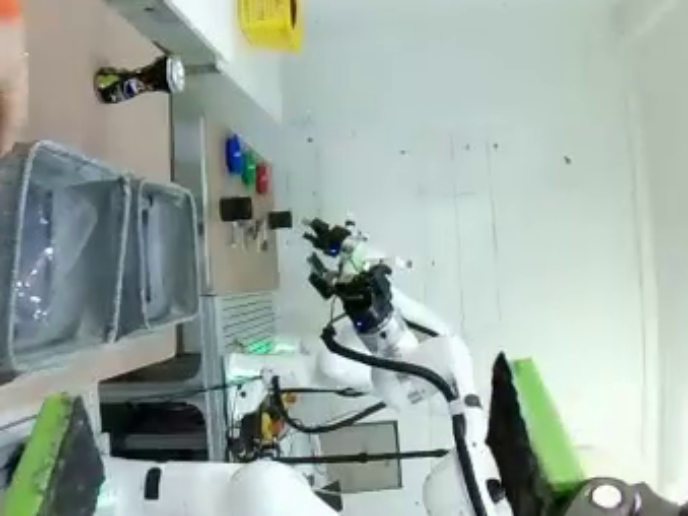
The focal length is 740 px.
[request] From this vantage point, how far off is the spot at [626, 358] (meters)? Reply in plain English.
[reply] 3.77 metres, roughly.
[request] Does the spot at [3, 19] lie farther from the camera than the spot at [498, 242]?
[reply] No
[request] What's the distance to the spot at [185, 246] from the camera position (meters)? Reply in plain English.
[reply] Close to 1.27 metres.
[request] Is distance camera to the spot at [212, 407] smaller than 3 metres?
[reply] Yes
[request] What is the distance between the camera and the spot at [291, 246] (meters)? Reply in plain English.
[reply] Roughly 3.74 metres from the viewpoint.
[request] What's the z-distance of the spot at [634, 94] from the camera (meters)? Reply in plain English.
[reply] Roughly 3.81 metres from the viewpoint.
